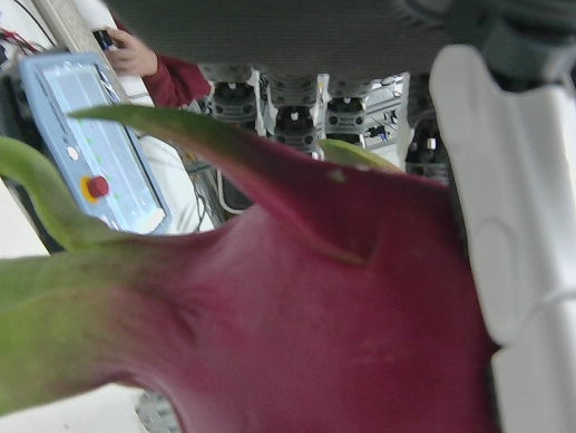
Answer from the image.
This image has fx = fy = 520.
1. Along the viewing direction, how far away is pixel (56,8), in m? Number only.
0.844
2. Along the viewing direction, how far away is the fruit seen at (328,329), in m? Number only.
0.097
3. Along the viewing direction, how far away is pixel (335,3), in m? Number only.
0.079
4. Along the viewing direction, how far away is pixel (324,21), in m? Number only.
0.083
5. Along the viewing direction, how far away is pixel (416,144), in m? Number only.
0.170
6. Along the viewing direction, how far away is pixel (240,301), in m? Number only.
0.106
